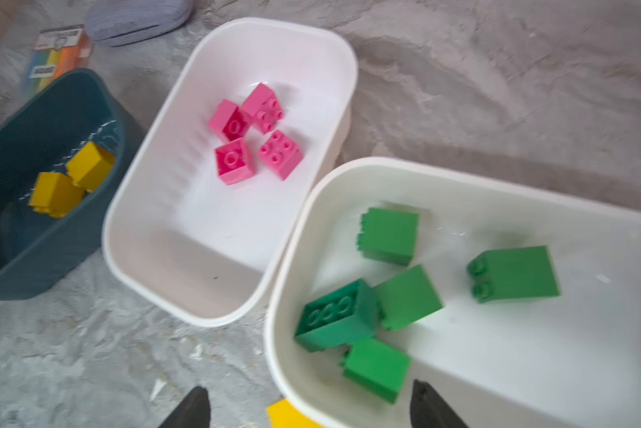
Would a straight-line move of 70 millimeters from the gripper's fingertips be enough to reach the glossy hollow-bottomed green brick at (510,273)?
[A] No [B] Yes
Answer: A
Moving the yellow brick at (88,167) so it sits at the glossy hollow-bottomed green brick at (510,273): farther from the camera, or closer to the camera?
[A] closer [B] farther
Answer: A
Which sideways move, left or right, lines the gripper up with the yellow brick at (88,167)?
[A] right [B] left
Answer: B
